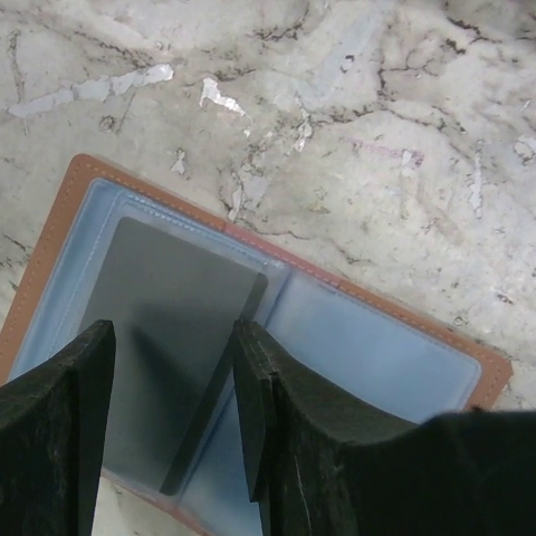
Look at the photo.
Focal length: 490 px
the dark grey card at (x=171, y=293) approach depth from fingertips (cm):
2.0
